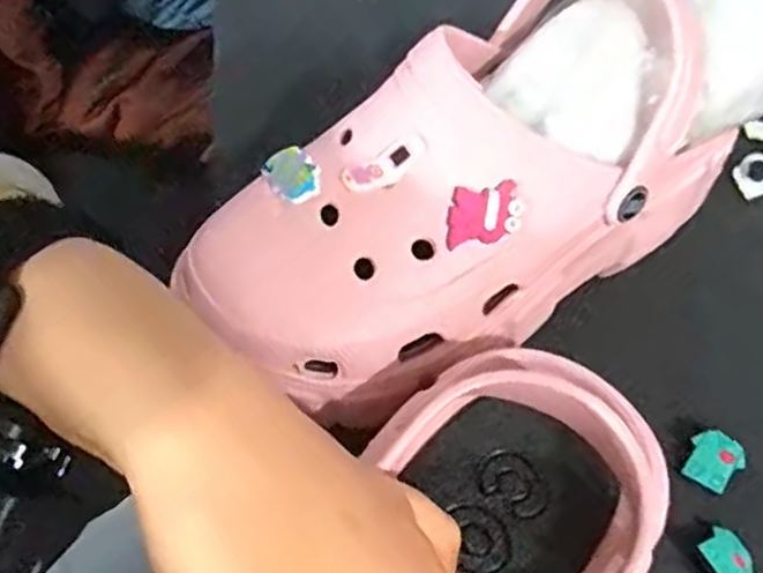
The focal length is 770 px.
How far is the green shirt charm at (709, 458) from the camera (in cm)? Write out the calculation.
Edge pixels: (690, 437), (745, 467)
Actual size ~ 2.6 cm
Apparent size = sqrt((745 - 690)**2 + (467 - 437)**2) = 63 px
Depth = focal length * actual size / apparent size = 770 * 2.6 / 63 = 31.8 cm
